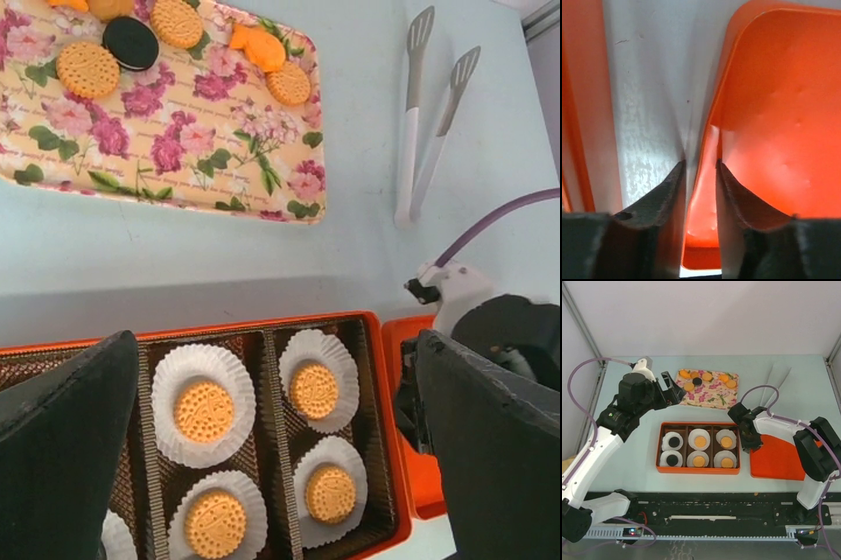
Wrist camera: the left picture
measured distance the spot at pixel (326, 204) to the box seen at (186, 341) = 20.3 cm
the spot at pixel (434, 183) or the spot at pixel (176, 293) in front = the spot at pixel (176, 293)
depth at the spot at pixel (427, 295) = 40.3 cm
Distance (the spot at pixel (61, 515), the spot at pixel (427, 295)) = 34.8 cm
